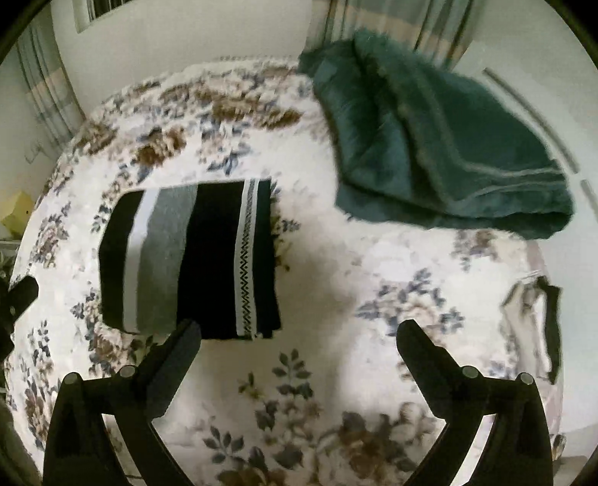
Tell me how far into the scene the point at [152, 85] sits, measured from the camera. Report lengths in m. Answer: 0.650
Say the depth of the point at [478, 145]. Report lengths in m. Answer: 0.263
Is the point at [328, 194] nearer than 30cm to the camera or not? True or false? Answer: false
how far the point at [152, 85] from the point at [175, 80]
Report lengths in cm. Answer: 11.0
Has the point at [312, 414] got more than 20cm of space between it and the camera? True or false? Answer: true
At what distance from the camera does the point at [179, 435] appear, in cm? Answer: 22.3
